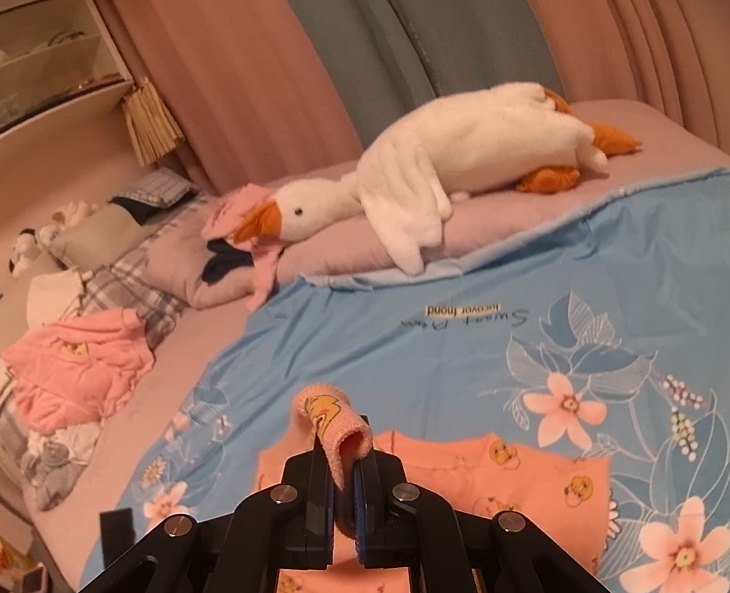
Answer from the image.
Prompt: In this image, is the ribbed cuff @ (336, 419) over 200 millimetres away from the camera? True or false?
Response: False.

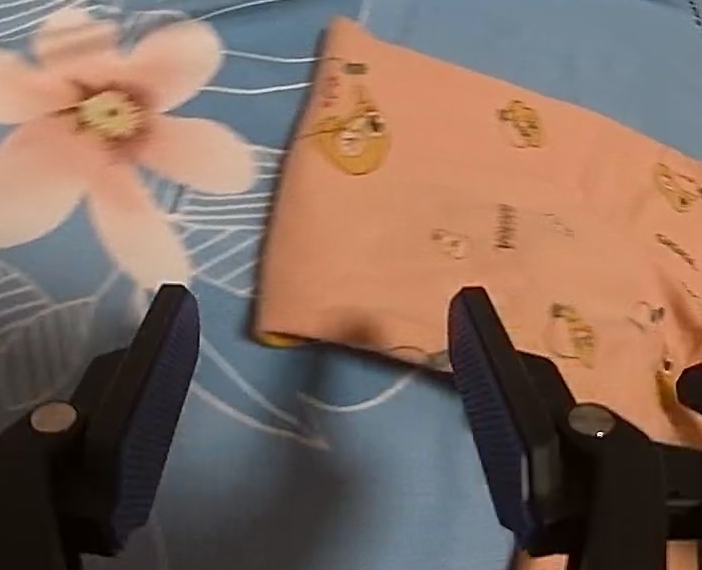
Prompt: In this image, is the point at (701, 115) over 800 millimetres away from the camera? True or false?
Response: False.

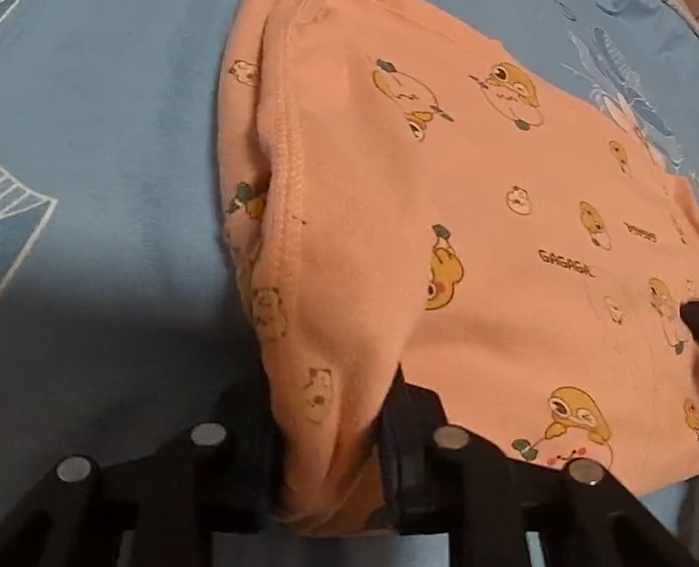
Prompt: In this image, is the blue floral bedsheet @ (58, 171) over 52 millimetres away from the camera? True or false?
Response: True.

